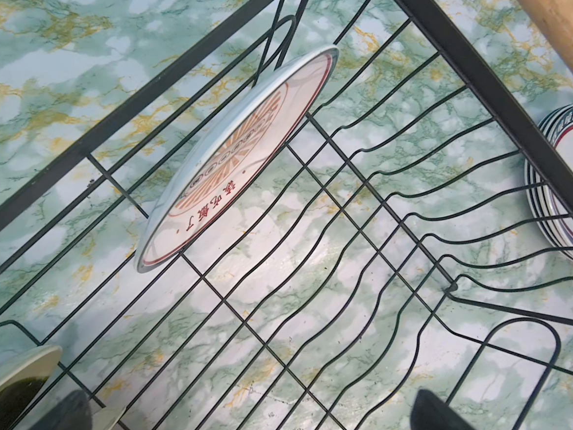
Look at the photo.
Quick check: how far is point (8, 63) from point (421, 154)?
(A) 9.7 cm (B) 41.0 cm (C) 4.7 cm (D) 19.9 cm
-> B
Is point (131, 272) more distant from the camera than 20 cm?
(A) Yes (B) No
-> A
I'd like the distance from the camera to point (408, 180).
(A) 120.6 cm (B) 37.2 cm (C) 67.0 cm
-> B
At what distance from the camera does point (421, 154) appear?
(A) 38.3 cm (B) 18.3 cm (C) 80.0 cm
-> A
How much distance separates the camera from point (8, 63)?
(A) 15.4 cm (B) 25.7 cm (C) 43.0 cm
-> B
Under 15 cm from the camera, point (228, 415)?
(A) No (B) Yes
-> A
